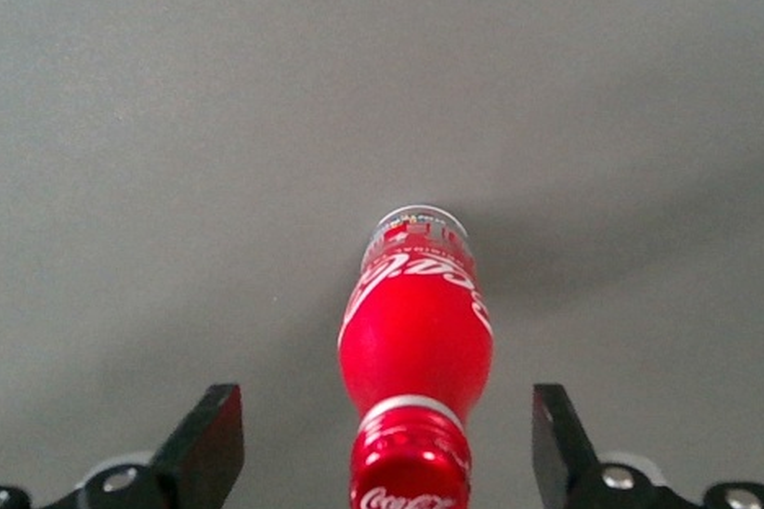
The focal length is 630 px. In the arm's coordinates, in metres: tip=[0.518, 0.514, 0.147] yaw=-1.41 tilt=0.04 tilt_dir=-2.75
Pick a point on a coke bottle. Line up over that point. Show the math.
Coke bottle: at (415, 400)
Going straight down, the gripper lands at: (379, 406)
Gap right in the picture ≈ 0.009 m
Gap up in the picture ≈ 0.002 m
Picture right, in the arm's axes = (cos(yaw), sin(yaw)) = (cos(-1.41), sin(-1.41)) = (0.160, -0.987)
Picture up, in the arm's axes = (-sin(yaw), cos(yaw)) = (0.987, 0.160)
Move = gap right × picture right + gap up × picture up = 0.009 × (0.160, -0.987) + 0.002 × (0.987, 0.160) = (0.003, -0.009) m
New position = tip + move = (0.518, 0.514) + (0.003, -0.009) = (0.521, 0.505) m
Length of the move = √(0.003² + (-0.009)²) = 0.009 m
Lined up already (within 0.02 m)? 0.009 < 0.02, so yes
